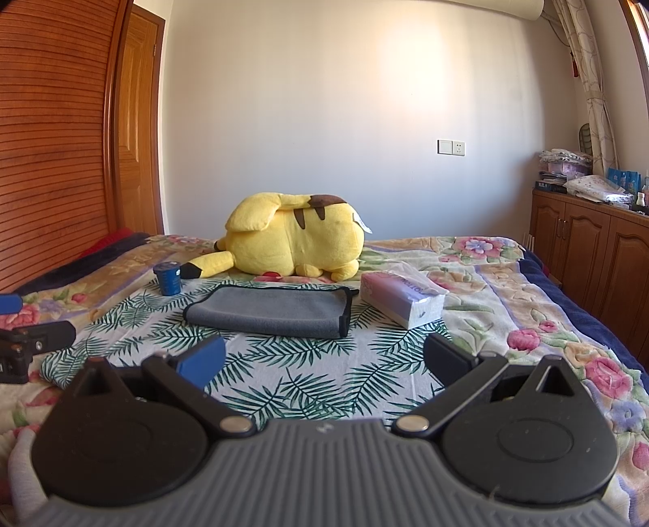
### Would point (124, 415) be farther from the viewpoint than point (312, 233)?
No

### If you measured from the camera, would point (157, 86) or point (286, 357) be closer? Answer in a sentence.
The closer one is point (286, 357).

### How far would I have to move to get from point (286, 357) to point (218, 137) in a straight line? In centimeters, please. No need to be exact. Tell me briefly.
About 174 cm, straight-line.

### how far is it point (157, 86) to point (292, 408)
In centimeters, please. No need to be exact. Tell me briefly.
Approximately 223 cm.

### How much more distant from the viewpoint is point (218, 137) than point (292, 408)? In centimeters, please. No need to be exact. Tell me briefly.
140 cm behind.

### Camera-to-point (181, 112) range? In centimeters, please. No need to be exact. Tell me briefly.
Maybe 169 cm.

### Tell me the distance between point (181, 112) and point (312, 233). In centimeters, please. No need to be exact. Tell me briefly.
roughly 165 cm

